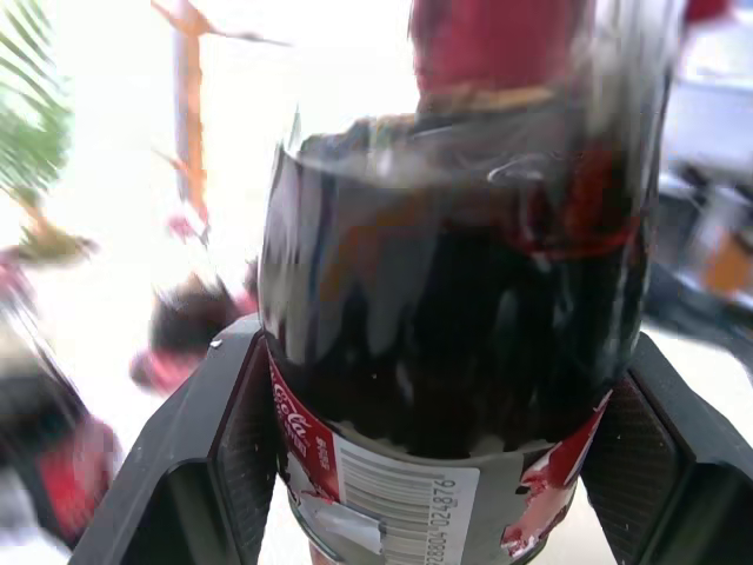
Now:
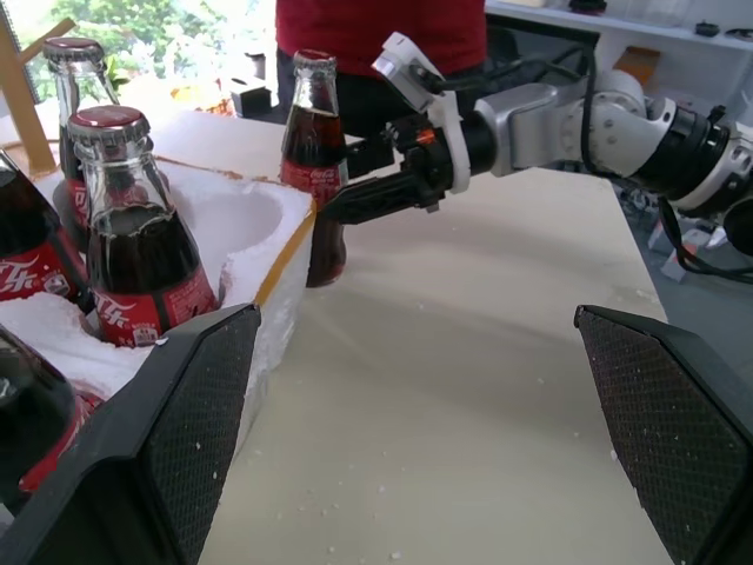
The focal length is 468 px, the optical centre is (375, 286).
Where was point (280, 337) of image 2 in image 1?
hidden
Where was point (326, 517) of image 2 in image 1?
out of view
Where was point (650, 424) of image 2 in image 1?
on the gripper
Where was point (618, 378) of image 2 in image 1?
on the gripper
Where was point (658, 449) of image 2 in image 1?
on the gripper
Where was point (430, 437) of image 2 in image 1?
out of view
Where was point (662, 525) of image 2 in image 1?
on the gripper
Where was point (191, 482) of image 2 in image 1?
on the gripper
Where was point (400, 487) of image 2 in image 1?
out of view
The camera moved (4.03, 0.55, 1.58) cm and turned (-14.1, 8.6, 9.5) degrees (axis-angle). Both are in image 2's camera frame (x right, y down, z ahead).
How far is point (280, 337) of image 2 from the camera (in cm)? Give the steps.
In image 1: hidden, so can't triangulate
Estimated depth ≈ 31.1 cm
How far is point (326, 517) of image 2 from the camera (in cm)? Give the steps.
In image 1: out of view, so can't triangulate
Estimated depth ≈ 24.8 cm
